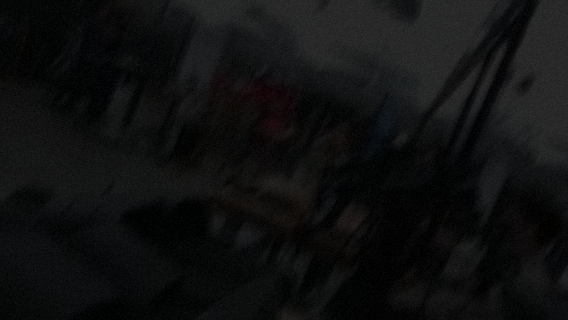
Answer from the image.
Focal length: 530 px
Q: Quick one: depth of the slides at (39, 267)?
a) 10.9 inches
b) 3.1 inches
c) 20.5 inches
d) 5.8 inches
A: a
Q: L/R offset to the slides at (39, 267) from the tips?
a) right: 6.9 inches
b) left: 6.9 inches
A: b
